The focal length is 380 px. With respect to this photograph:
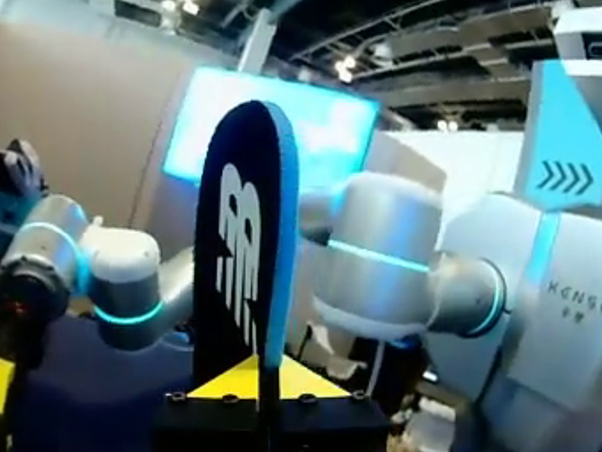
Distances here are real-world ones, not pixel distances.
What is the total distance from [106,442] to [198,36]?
7371 mm

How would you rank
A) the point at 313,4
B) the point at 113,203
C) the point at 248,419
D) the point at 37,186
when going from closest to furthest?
the point at 248,419 → the point at 37,186 → the point at 113,203 → the point at 313,4

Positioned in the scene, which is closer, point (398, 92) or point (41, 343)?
point (41, 343)

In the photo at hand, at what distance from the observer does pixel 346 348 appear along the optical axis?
269.5 centimetres

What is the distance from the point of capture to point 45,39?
174.9cm

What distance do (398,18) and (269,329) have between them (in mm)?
6759

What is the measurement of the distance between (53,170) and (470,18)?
571.4 cm

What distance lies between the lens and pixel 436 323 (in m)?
0.452

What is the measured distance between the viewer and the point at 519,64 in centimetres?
506.3

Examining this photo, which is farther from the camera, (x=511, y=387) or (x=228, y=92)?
(x=228, y=92)

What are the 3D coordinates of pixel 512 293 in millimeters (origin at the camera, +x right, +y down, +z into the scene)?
(320, 104, 494)

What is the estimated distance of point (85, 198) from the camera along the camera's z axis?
1.984 metres

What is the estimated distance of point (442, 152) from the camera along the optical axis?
10.309 feet

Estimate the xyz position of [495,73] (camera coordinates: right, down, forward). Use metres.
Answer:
(3.483, -2.648, 5.584)

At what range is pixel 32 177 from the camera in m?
1.470

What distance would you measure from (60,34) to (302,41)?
5575mm

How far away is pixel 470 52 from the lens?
5.451 metres
